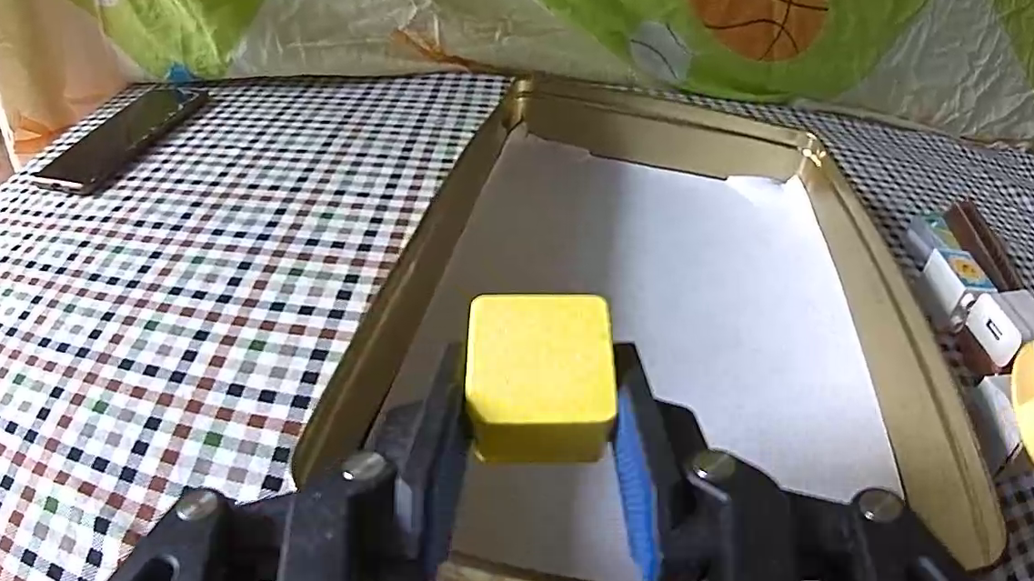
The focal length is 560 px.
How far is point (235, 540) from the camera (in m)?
0.064
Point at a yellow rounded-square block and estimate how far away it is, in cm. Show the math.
Location: (537, 355)
Edges: (540, 295), (540, 462)
Size in the image = 462 - 295 = 167 px
True size ≈ 3.4 cm
Distance = focal length * true size / size in the image = 560 * 3.4 / 167 = 11.4 cm
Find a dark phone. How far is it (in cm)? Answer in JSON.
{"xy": [97, 158], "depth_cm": 29.5}
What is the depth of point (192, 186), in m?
0.291
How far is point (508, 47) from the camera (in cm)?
45.9
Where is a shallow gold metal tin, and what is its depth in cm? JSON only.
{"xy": [623, 125], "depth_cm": 34.3}
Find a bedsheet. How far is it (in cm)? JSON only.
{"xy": [82, 359], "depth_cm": 17.2}
